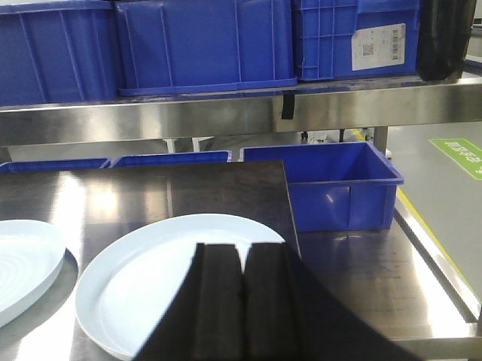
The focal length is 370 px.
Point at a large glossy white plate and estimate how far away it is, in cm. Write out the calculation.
Pixel: (128, 287)
Edges: (83, 330), (232, 216)
Size in pixels = √((232 - 83)² + (330 - 216)²) = 188 px
True size ≈ 18.0 cm
Depth = focal length · true size / size in pixels = 370 · 18.0 / 188 = 35.4 cm
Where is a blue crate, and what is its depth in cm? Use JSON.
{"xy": [342, 183], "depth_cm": 108.2}
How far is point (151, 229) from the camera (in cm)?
39.0
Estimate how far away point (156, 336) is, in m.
0.078
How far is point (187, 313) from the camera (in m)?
0.084
